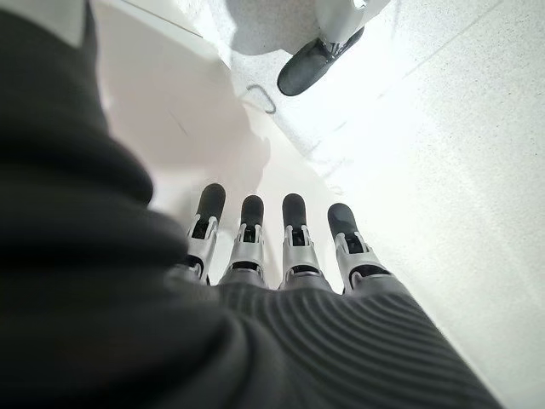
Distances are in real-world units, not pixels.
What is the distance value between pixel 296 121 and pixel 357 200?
23.4 centimetres

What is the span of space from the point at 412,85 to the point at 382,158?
0.484 ft

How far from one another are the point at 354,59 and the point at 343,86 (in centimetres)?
5.0

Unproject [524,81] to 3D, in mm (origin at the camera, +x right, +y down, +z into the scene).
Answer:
(514, -237, 458)

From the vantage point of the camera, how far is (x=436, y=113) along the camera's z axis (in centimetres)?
50.5

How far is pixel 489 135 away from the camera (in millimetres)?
505

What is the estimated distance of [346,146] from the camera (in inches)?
21.87

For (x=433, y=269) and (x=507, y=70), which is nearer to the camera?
(x=507, y=70)

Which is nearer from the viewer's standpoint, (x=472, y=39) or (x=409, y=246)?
(x=472, y=39)

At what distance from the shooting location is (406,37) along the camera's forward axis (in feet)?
1.517

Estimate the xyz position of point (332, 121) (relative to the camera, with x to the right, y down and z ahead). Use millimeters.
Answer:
(174, -184, 540)

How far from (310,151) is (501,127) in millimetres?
372

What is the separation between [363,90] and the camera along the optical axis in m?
0.509

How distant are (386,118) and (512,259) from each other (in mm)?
473

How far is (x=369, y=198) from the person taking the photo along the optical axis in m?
0.595

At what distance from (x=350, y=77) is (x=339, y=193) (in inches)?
9.72

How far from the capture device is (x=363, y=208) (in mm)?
606

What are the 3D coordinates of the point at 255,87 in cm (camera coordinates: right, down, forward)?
(1.0, -25.4, 53.4)

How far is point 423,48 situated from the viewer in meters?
0.466

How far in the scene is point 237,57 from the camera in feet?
1.690

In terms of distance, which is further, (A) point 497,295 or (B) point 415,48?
(A) point 497,295
